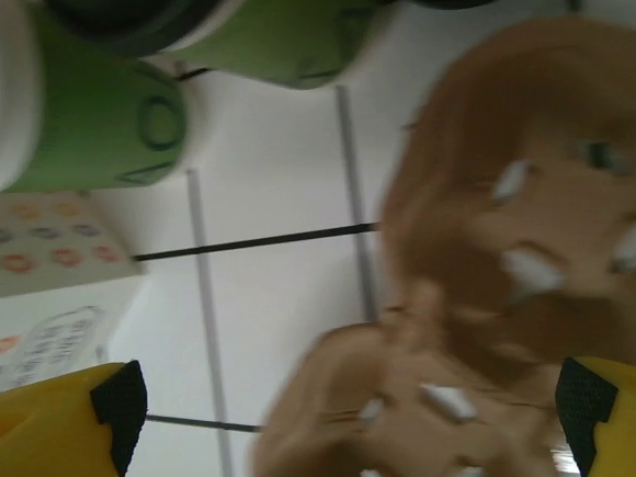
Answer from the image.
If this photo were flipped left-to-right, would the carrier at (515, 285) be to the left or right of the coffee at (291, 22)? left
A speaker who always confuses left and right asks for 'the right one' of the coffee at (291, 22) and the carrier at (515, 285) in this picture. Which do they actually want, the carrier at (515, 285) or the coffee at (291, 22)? the coffee
